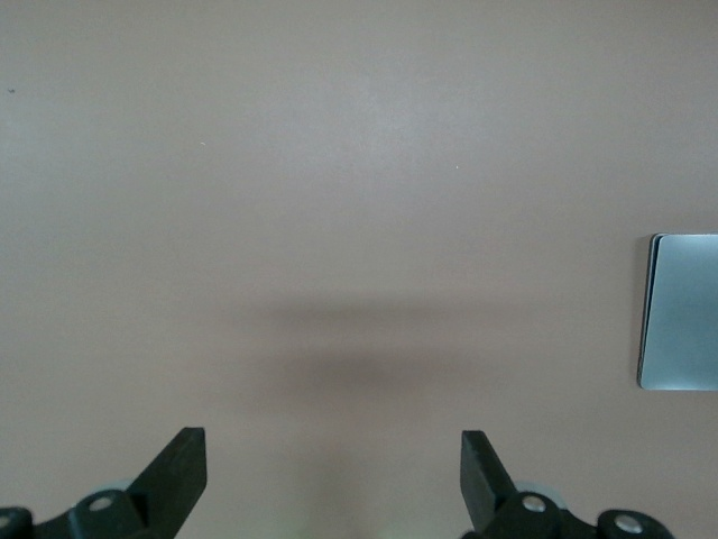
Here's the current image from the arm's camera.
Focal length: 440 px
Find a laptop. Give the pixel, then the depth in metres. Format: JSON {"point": [681, 312], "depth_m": 0.56}
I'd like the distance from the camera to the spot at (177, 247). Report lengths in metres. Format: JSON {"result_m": 0.59}
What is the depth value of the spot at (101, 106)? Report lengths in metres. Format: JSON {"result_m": 0.56}
